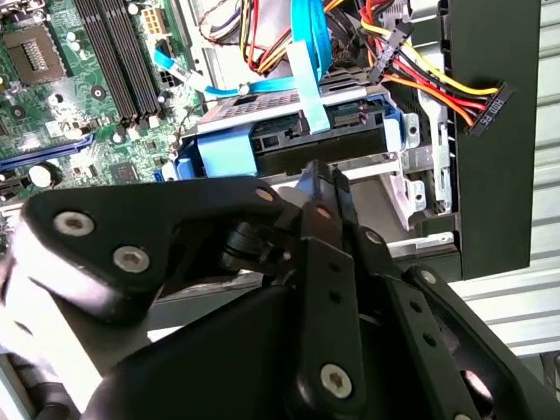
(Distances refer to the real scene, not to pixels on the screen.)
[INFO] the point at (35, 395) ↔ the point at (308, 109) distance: 55.6 centimetres
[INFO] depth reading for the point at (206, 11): 30.6 centimetres
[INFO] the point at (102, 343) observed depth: 6.6 centimetres
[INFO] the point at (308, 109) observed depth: 15.3 centimetres
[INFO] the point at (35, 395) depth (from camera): 50.9 centimetres
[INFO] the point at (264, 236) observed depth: 11.0 centimetres
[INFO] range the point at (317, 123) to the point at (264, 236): 6.1 centimetres
